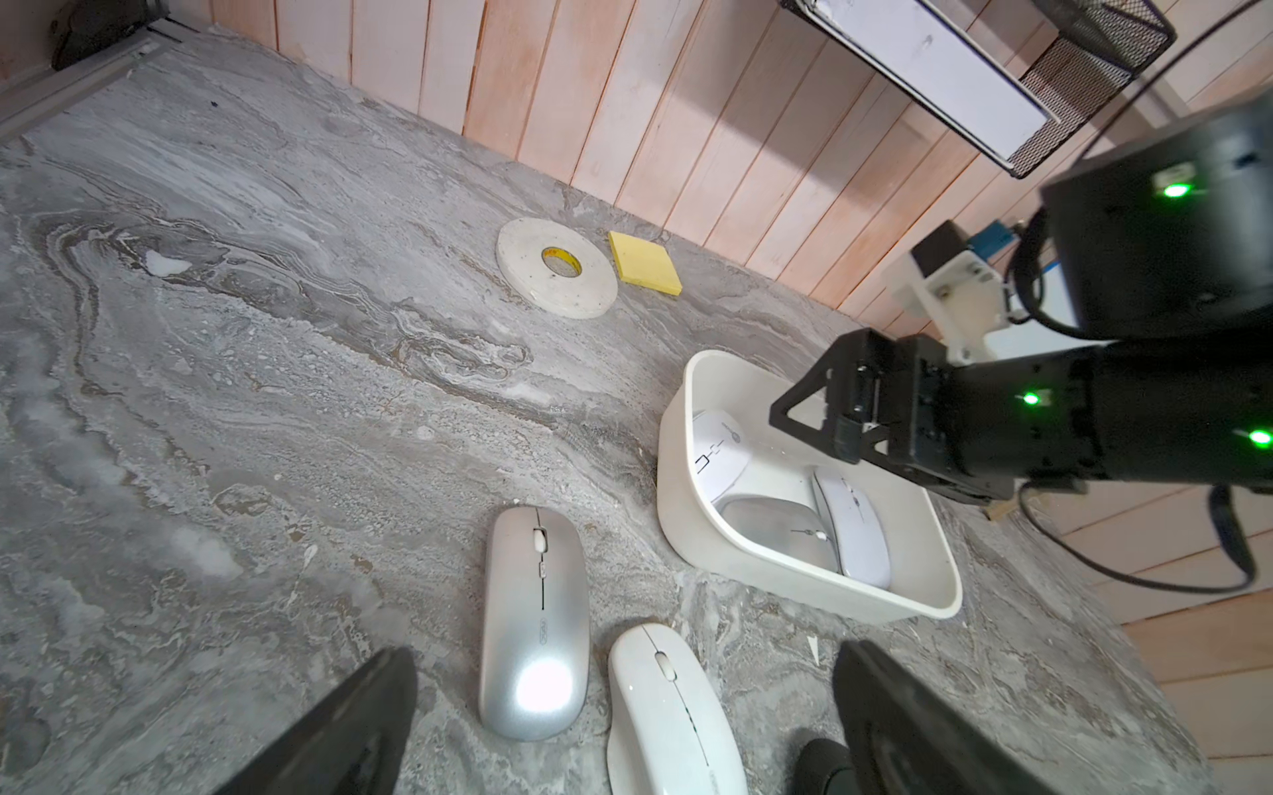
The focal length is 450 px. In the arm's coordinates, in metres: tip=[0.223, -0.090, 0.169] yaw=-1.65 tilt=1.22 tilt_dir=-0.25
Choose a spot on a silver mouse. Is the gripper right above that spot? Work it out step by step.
Silver mouse: pixel (532, 677)
Going straight down, the gripper lands at: (477, 745)
Offset right in the picture ≈ 0.016 m
Offset up in the picture ≈ 0.022 m
Picture right, in the arm's axes = (cos(yaw), sin(yaw)) = (cos(-1.65), sin(-1.65)) = (-0.079, -0.997)
Picture up, in the arm's axes = (-sin(yaw), cos(yaw)) = (0.997, -0.079)
Move = offset right · picture right + offset up · picture up = 0.016 · (-0.079, -0.997) + 0.022 · (0.997, -0.079) = (0.021, -0.018) m
New position = tip + move = (0.223, -0.090) + (0.021, -0.018) = (0.244, -0.108) m
Length of the move = √(0.021² + (-0.018)²) = 0.028 m
Lined up (within 0.02 m)? 0.028 ≥ 0.02, so no
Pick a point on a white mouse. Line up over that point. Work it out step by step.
White mouse: pixel (669, 749)
Going straight down, the gripper lands at: (477, 745)
Offset right in the picture ≈ 0.083 m
Offset up in the picture ≈ -0.001 m
Picture right, in the arm's axes = (cos(yaw), sin(yaw)) = (cos(-1.65), sin(-1.65)) = (-0.079, -0.997)
Picture up, in the arm's axes = (-sin(yaw), cos(yaw)) = (0.997, -0.079)
Move = offset right · picture right + offset up · picture up = 0.083 · (-0.079, -0.997) + (-0.001) · (0.997, -0.079) = (-0.008, -0.083) m
New position = tip + move = (0.223, -0.090) + (-0.008, -0.083) = (0.215, -0.173) m
Length of the move = √((-0.008)² + (-0.083)²) = 0.083 m
Lined up to begin with (within 0.02 m)? 0.083 ≥ 0.02, so no
